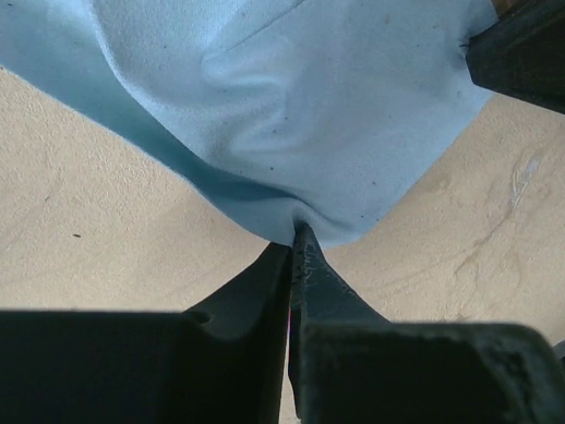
<question>Are the gripper and the light-blue cloth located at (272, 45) aligned to within 0.04 m?</question>
<answer>no</answer>
<question>how far in front of the tool tip is the light-blue cloth, along the approach
Measure in metres.</question>
<answer>0.016 m</answer>
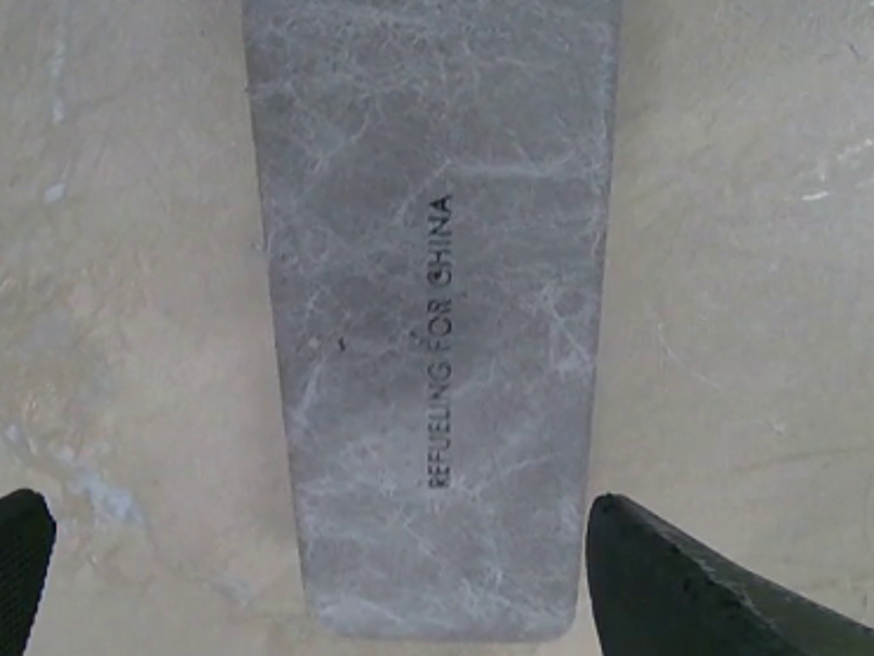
<question>Are the gripper and the grey case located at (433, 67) aligned to within 0.02 m?</question>
<answer>no</answer>
<question>how far in front of the tool tip is the grey case, along the approach
Measure in metres.</question>
<answer>0.064 m</answer>
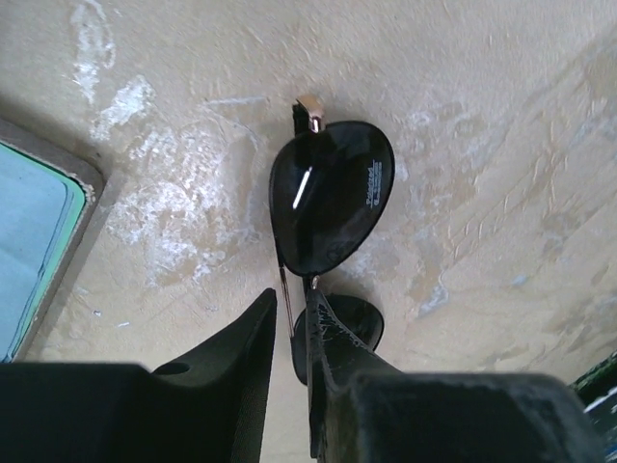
<question>how far in front of the tool tip is the light-blue cloth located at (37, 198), along the approach
Measure in metres.</question>
<answer>0.027 m</answer>
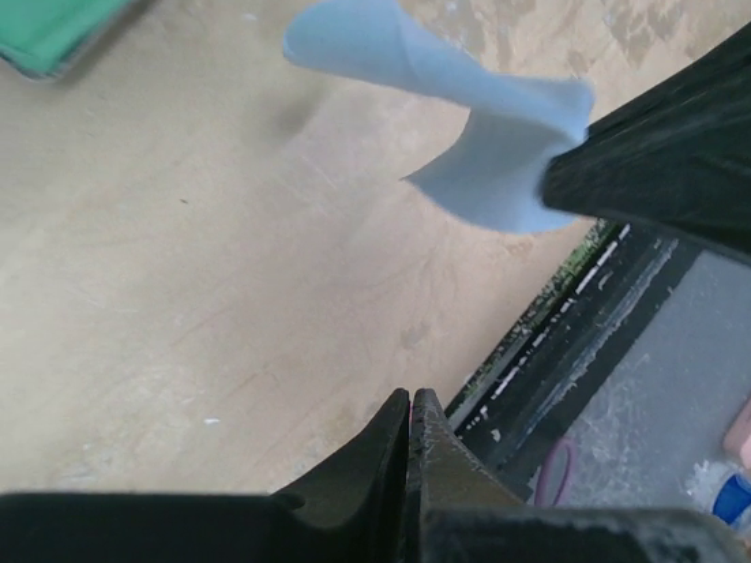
<question>how far in front of the tool tip is the light-blue cloth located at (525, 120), along the approach
Measure in metres.</question>
<answer>0.039 m</answer>
